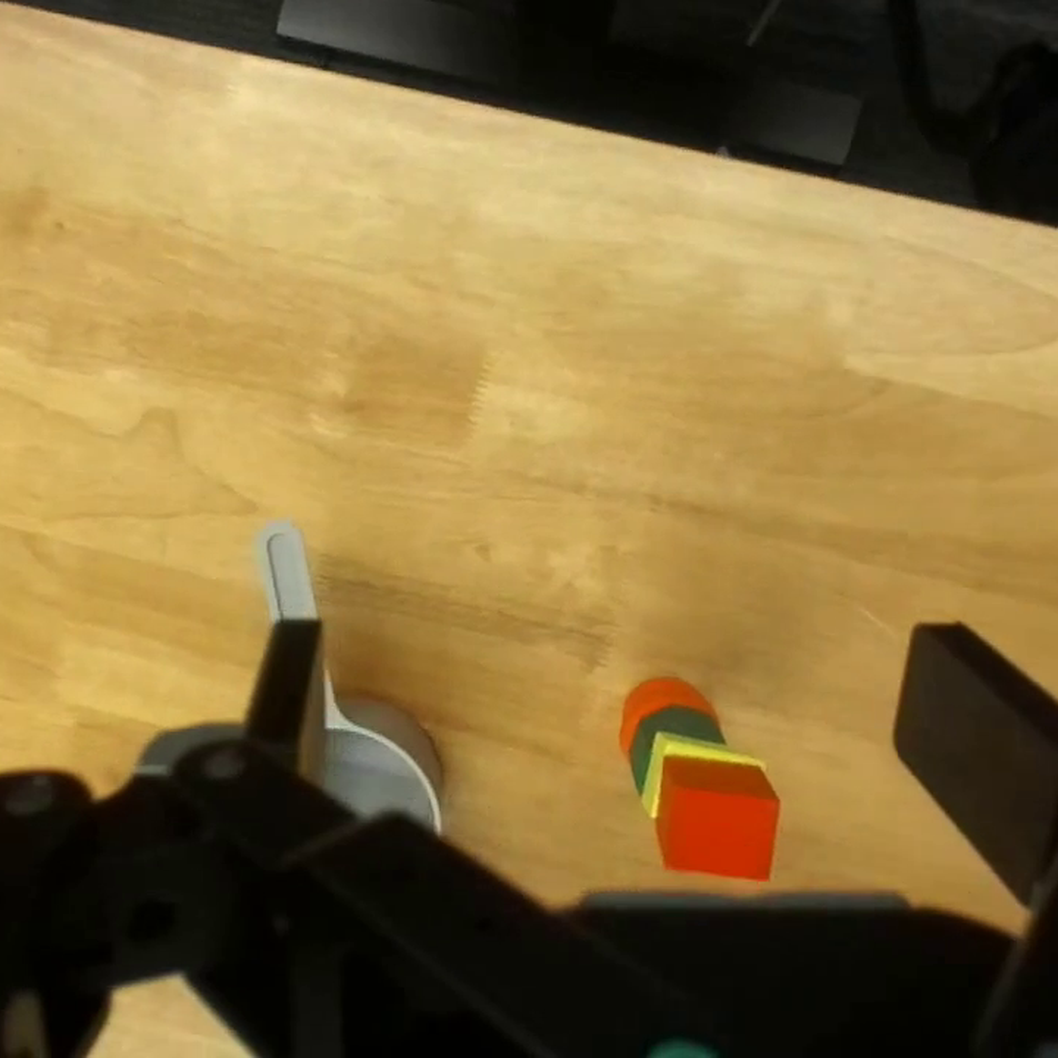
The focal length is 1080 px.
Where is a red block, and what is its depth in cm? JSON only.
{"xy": [714, 825], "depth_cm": 33.9}
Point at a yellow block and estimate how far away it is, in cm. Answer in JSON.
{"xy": [669, 747], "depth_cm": 37.2}
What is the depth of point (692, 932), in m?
0.093
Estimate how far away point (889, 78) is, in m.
1.151
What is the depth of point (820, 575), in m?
0.460
